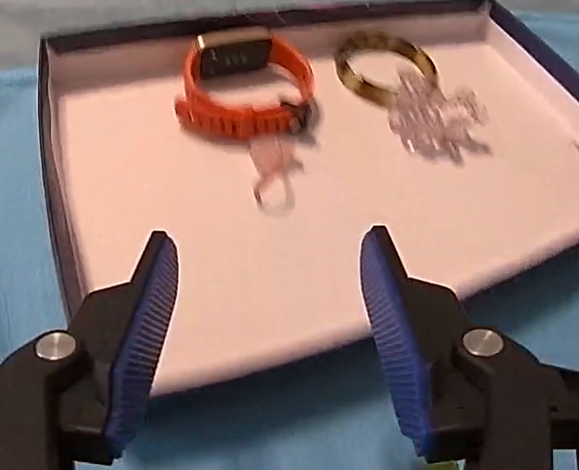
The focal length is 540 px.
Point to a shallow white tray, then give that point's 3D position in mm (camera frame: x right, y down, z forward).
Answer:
(122, 206), at (-69, -10, 217)

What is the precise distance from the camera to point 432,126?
0.903 feet

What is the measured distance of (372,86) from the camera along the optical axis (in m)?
0.279

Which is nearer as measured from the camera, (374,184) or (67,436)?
(67,436)

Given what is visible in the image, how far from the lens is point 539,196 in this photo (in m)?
0.259

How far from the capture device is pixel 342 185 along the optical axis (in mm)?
244

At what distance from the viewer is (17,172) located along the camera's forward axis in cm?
21.5

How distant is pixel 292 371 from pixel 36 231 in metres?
0.114

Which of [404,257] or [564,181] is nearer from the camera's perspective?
[404,257]

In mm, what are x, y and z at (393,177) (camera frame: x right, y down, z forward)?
(50, -27, 252)

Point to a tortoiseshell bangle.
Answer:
(385, 66)

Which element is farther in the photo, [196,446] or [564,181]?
[564,181]

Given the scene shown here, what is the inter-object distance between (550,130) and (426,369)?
0.876ft

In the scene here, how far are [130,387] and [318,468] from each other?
0.348 ft

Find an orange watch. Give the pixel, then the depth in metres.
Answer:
[245,89], 0.272 metres

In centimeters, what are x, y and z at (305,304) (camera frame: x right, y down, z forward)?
(0.6, 2.7, 20.4)

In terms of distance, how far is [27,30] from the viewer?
37.3cm

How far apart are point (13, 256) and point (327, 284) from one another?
4.88 inches

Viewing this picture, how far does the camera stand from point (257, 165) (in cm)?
24.0

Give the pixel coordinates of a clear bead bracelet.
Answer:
(435,124)

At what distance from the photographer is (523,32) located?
1.034 feet
